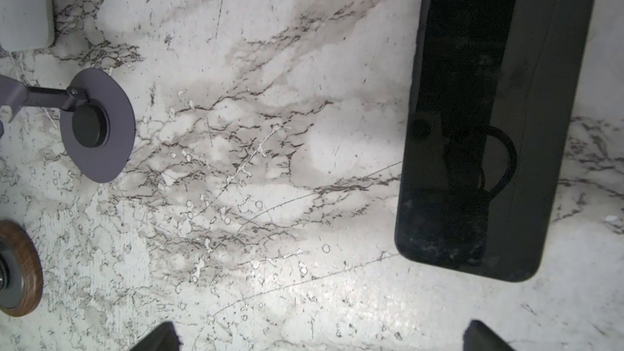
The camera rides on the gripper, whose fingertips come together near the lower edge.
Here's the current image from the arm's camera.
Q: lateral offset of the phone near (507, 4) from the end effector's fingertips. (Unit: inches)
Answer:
right 3.5 inches
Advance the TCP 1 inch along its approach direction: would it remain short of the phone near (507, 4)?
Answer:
yes
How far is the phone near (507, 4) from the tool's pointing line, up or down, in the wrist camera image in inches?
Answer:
up 3.7 inches
